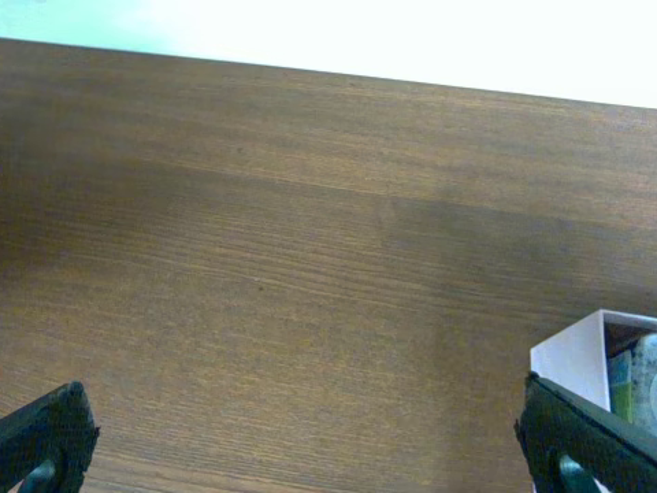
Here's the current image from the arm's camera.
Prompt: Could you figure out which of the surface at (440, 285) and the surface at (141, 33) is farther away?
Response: surface at (141, 33)

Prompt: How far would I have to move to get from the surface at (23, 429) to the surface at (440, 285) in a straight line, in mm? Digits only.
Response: 329

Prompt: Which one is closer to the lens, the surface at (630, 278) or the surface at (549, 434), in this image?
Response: surface at (549, 434)

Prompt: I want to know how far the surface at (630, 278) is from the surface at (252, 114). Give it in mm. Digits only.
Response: 373

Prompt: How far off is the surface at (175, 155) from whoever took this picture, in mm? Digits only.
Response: 427

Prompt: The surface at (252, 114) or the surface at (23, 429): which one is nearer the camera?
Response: surface at (23, 429)

